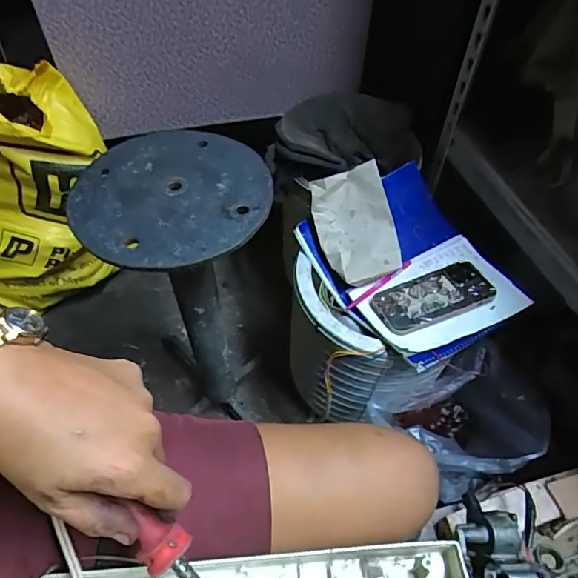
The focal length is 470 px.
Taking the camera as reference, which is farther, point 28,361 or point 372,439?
point 372,439

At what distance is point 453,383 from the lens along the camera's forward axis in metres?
0.714

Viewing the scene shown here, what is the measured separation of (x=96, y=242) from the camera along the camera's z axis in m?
0.459

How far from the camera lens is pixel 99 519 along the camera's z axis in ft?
0.831

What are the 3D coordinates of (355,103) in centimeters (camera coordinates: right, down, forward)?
(12.8, -36.0, 90.3)

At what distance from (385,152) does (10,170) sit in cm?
67.1

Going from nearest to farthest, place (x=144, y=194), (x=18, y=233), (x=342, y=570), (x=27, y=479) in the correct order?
(x=27, y=479)
(x=342, y=570)
(x=144, y=194)
(x=18, y=233)

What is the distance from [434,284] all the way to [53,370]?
54.9 cm

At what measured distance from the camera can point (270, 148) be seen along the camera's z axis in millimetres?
789

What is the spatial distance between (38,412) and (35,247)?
2.572ft

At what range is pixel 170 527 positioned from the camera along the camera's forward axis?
278 mm

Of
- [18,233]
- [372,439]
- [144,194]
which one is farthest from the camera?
[18,233]

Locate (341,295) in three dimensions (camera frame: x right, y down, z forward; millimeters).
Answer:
(81, 10, 715)

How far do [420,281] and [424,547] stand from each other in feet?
1.343

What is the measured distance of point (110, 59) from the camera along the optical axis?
81.4 cm

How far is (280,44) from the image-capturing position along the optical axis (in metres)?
0.866

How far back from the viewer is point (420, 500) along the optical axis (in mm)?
403

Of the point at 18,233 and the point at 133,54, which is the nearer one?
the point at 133,54

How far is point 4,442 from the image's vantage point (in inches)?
9.11

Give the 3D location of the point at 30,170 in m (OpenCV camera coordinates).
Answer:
(-0.441, -0.202, 0.796)

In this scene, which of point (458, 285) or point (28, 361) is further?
point (458, 285)

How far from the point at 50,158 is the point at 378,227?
0.553 m

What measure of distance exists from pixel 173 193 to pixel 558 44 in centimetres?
66.2
